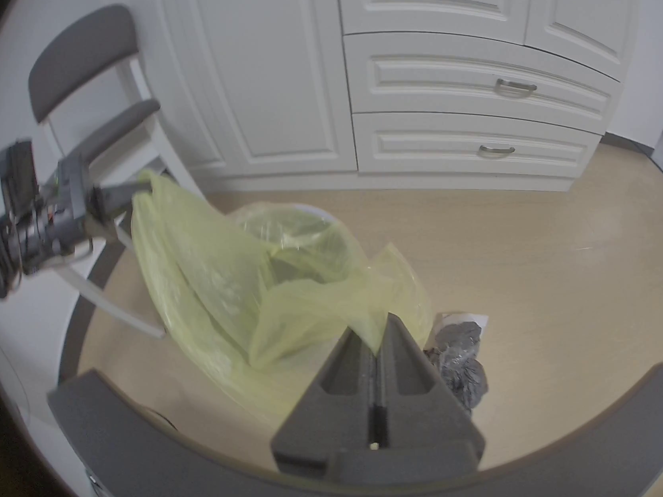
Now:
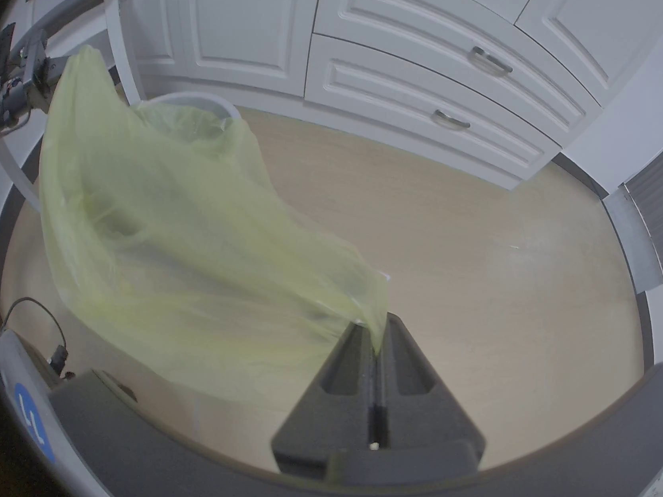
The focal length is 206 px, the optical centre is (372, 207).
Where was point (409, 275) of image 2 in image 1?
[502, 309]
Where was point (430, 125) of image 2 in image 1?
[479, 160]
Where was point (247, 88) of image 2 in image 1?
[303, 173]
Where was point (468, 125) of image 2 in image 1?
[512, 150]
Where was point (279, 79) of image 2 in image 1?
[331, 160]
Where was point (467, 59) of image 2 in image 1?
[494, 92]
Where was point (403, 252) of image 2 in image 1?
[491, 289]
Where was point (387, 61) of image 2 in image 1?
[425, 118]
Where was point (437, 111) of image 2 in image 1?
[481, 147]
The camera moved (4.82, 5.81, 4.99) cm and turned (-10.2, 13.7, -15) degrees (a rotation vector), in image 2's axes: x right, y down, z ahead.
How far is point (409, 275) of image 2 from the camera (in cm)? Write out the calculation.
Match in image 1: (502, 309)
Lens distortion: too large to triangulate
Estimated depth ≈ 42.1 cm
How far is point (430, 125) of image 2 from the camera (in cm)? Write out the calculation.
Match in image 1: (479, 160)
Lens distortion: too large to triangulate
Estimated depth ≈ 53.9 cm
